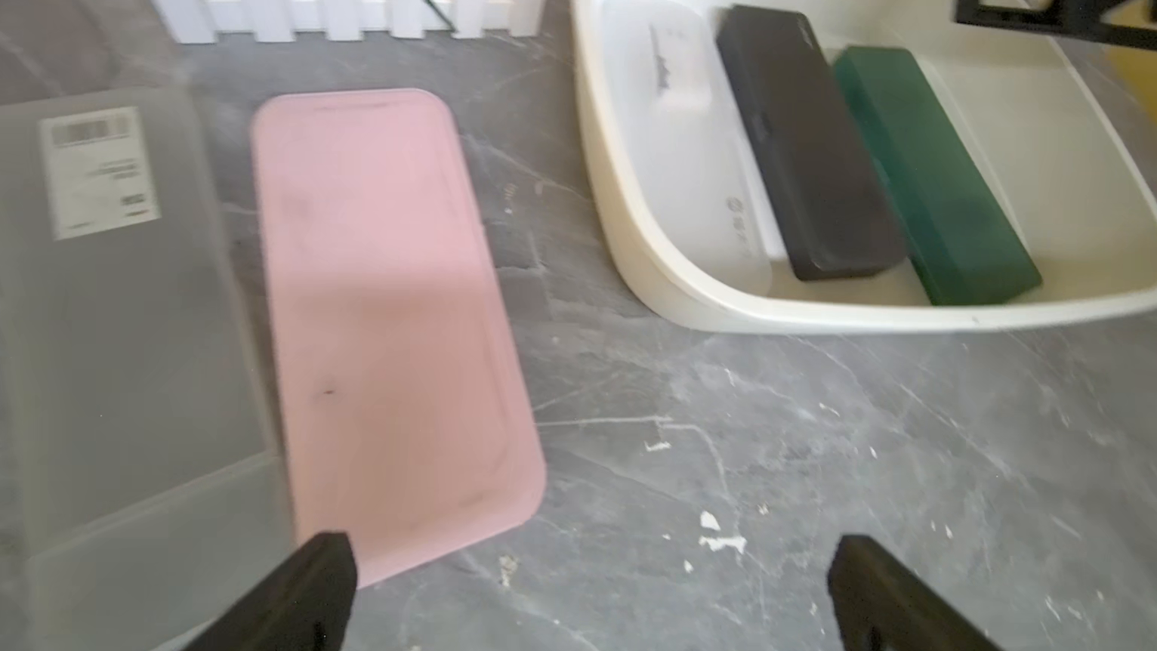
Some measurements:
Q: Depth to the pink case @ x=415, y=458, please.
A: 19.2 centimeters or so.
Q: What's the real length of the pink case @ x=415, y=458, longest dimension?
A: About 19.9 centimeters.
